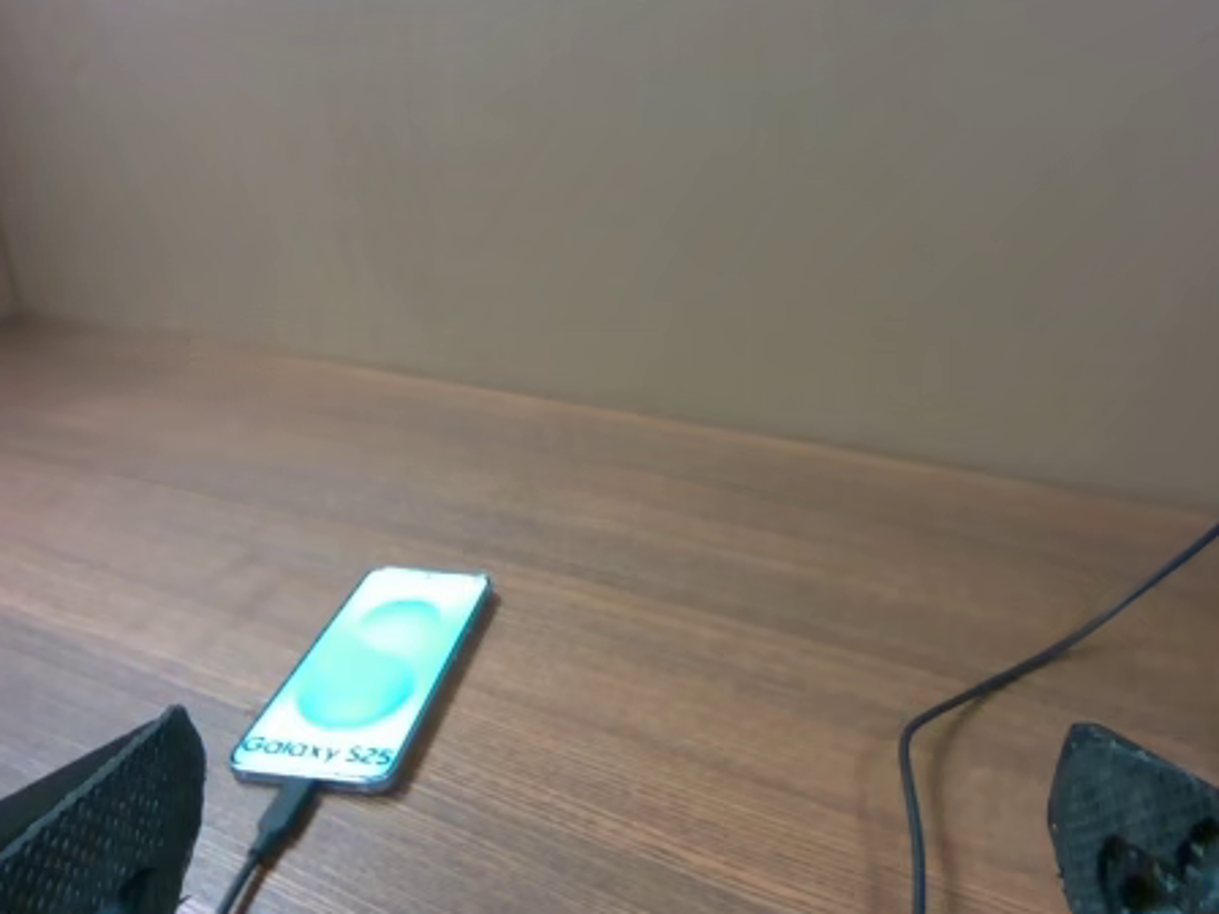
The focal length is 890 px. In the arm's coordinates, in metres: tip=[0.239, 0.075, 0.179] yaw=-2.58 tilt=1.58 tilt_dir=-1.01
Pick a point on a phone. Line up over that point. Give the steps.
Phone: pixel (330, 733)
Spot straight below the gripper: below the picture
Gap right in the picture: about -0.120 m
Gap up in the picture: about 0.205 m
Picture right, in the arm's axes = (cos(yaw), sin(yaw)) = (cos(-2.58), sin(-2.58)) = (-0.846, -0.533)
Picture up, in the arm's axes = (-sin(yaw), cos(yaw)) = (0.533, -0.846)
Move = gap right * picture right + gap up * picture up = -0.120 * (-0.846, -0.533) + 0.205 * (0.533, -0.846) = (0.211, -0.109) m
Target = tip + move = (0.239, 0.075) + (0.211, -0.109) = (0.450, -0.034) m
Length of the move = sqrt(0.211^2 + (-0.109)^2) = 0.237 m
Lined up before the move (within 0.02 m)? 0.237 >= 0.02, so no
